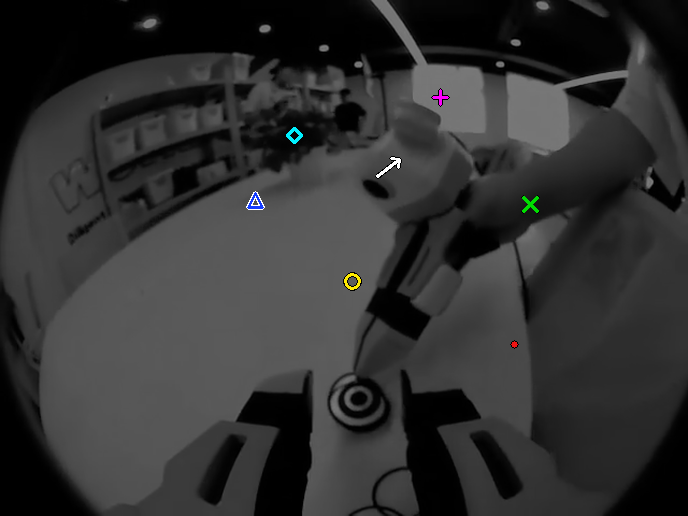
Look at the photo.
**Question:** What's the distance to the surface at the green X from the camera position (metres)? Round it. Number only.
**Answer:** 0.14

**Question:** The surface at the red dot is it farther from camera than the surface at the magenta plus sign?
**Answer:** No

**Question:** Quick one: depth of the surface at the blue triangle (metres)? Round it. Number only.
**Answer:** 0.69

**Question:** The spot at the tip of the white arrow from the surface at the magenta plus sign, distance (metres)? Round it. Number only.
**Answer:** 5.15

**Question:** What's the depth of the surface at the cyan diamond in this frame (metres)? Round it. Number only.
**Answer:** 0.63

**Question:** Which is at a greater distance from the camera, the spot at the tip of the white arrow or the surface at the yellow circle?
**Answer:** surface at the yellow circle

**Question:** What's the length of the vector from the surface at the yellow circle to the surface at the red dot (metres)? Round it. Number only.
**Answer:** 0.21

